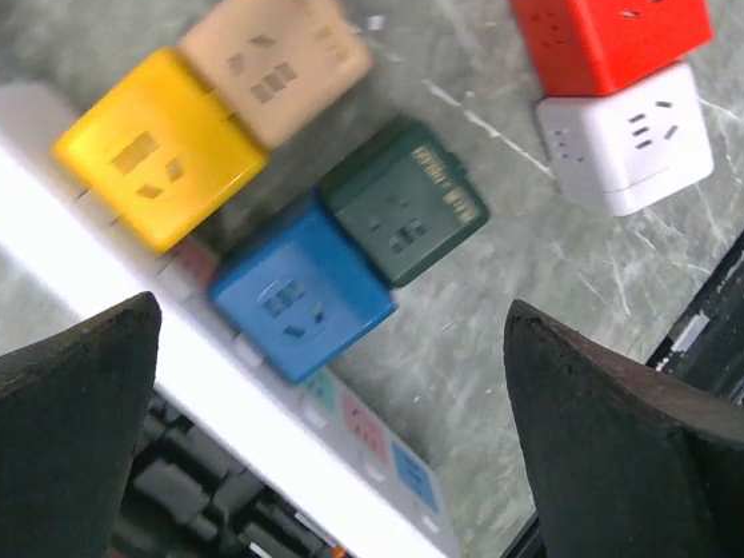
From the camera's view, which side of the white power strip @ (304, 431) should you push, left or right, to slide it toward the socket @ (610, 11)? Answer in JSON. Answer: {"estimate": "left"}
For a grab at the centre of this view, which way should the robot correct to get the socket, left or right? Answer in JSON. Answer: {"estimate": "right"}
